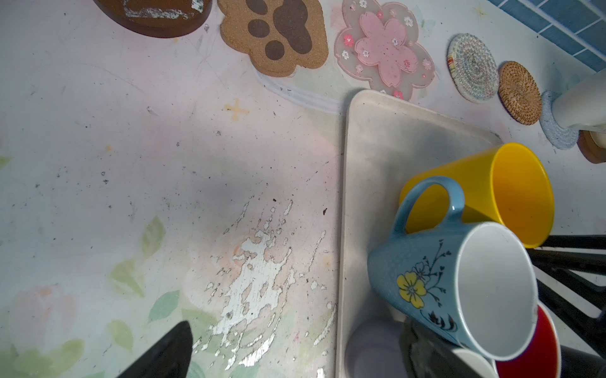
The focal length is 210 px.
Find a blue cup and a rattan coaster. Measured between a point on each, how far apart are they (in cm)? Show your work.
Blue cup: at (453, 273), depth ~ 13.0 cm
Rattan coaster: at (518, 89), depth ~ 36.1 cm
Difference in the image plane ~ 35.8 cm
Depth difference = 36.1 - 13.0 = 23.1 cm
Total distance = sqrt(difference in the image plane**2 + depth difference**2) = sqrt(35.8**2 + 23.1**2) = 42.6 cm
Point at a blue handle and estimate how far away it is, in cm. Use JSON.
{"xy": [451, 185], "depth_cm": 16.4}
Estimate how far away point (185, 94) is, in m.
0.197
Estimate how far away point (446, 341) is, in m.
0.145
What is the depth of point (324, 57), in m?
0.248
